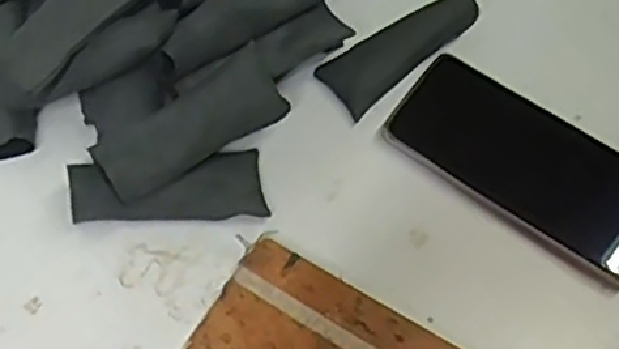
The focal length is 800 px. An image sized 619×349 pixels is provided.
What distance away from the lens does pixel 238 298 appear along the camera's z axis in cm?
41.4

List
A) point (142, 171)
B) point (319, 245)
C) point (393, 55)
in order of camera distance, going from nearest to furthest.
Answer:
point (142, 171) < point (319, 245) < point (393, 55)

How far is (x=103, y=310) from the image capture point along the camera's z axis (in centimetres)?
41.8

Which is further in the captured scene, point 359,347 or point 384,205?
point 384,205

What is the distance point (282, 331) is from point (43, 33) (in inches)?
7.72

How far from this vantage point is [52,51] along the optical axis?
1.341 ft

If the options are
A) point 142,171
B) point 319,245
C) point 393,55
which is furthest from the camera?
point 393,55

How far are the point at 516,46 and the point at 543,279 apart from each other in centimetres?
15.1

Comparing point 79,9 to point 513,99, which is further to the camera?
point 513,99

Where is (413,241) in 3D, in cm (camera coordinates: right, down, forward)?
(5.9, 3.8, 45.3)

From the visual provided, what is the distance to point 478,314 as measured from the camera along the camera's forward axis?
0.43m

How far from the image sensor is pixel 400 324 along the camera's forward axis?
0.41 metres

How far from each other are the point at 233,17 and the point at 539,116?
19.5 cm

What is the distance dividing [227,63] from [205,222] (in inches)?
3.48

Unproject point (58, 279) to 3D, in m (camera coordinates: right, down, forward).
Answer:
(-0.133, 0.055, 0.424)

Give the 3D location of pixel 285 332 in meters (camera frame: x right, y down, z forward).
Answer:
(-0.012, 0.080, 0.407)

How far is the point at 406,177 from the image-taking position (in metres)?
0.47

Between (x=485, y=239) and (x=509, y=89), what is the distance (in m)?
0.10

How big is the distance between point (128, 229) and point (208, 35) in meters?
0.12

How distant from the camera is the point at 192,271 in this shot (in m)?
0.43

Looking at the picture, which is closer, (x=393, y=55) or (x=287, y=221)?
(x=287, y=221)

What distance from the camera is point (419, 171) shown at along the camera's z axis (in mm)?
473

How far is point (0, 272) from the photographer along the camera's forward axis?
42.3cm
